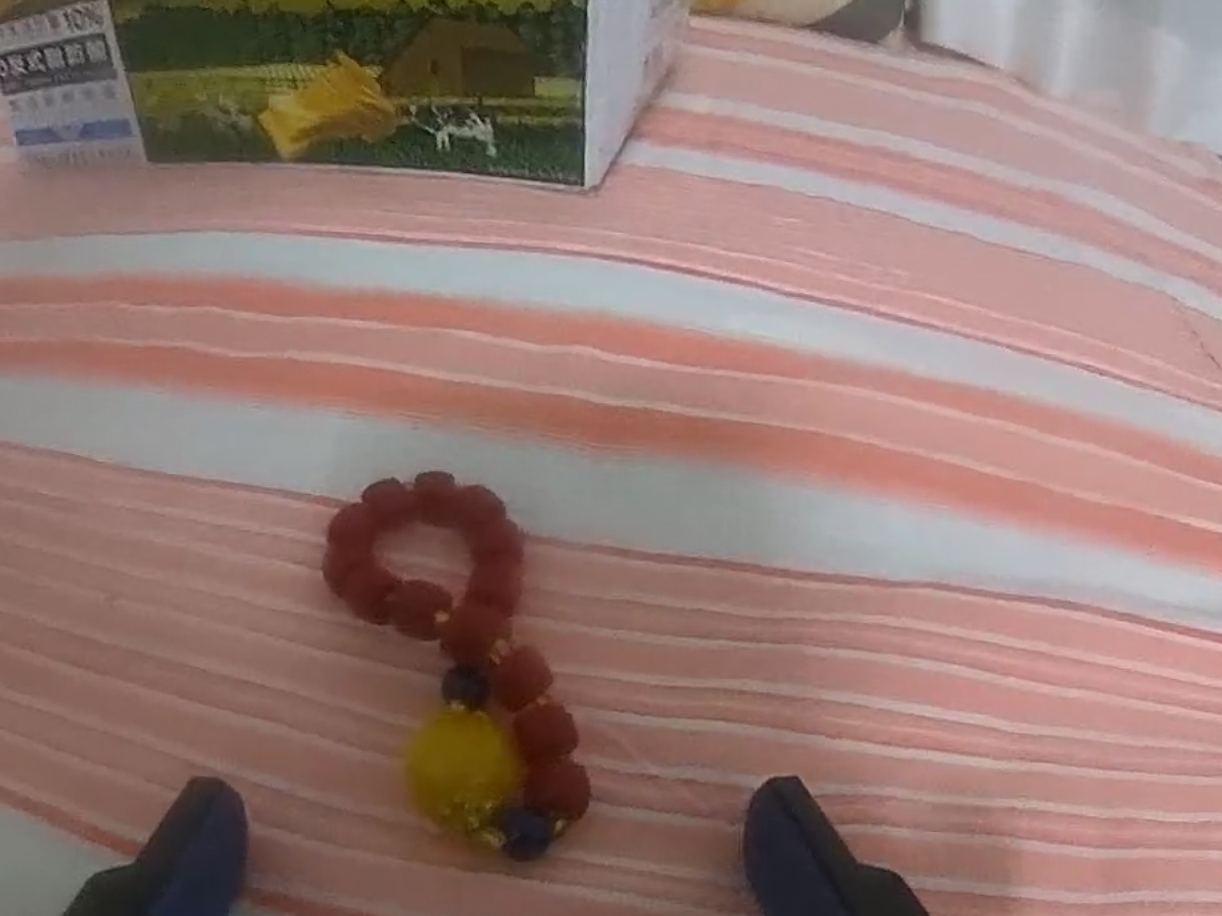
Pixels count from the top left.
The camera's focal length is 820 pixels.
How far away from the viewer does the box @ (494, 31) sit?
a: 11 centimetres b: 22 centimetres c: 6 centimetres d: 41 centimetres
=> b
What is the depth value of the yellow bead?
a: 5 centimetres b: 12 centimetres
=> b
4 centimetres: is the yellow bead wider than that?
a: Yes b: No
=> b
